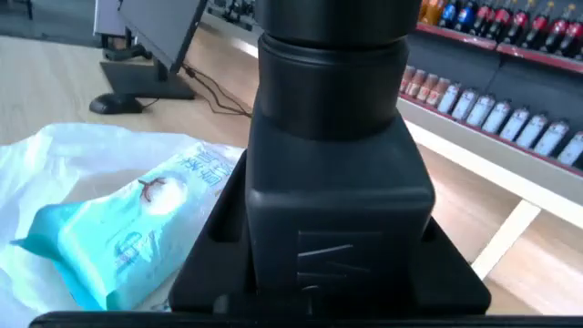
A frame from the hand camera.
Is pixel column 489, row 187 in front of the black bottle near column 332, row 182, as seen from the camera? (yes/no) No.
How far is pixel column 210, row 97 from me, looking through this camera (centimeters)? 77.0
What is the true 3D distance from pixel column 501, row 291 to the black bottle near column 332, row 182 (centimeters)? 50.3
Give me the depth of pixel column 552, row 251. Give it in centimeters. 38.6
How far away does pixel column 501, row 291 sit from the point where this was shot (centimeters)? 42.9
